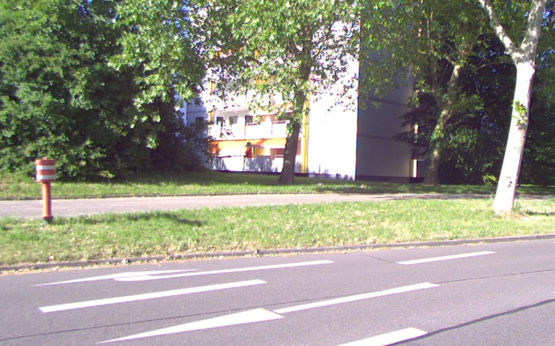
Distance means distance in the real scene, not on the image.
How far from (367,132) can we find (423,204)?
24040mm

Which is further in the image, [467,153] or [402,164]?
[402,164]

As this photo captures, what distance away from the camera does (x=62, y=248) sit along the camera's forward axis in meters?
9.14

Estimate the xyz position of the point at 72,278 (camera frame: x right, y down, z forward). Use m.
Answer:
(-2.89, 1.44, 7.83)

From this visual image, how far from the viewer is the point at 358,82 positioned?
38.9 meters

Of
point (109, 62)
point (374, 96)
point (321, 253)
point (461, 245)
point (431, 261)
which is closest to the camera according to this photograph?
point (431, 261)

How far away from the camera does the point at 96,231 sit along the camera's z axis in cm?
1020

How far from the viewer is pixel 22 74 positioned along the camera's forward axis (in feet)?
56.2

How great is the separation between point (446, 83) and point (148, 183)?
2195cm

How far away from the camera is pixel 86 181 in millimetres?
17641

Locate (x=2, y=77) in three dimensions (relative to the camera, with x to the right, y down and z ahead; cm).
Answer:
(-865, -292, 1770)

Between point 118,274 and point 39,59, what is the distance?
11.7 meters

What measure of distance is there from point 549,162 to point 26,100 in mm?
30570

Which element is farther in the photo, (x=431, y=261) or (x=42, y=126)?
(x=42, y=126)

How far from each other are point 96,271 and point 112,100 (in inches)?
439

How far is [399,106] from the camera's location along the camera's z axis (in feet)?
139

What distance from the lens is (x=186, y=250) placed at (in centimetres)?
979

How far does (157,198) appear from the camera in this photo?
15.9m

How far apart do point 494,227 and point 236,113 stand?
40183mm

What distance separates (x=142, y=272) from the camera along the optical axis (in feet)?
27.2

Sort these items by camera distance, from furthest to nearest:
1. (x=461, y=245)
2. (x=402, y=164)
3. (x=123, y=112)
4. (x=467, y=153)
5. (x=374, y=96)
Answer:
1. (x=402, y=164)
2. (x=374, y=96)
3. (x=467, y=153)
4. (x=123, y=112)
5. (x=461, y=245)

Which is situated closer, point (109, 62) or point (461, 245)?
point (461, 245)

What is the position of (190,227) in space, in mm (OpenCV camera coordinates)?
(-1769, 1080, 11233)
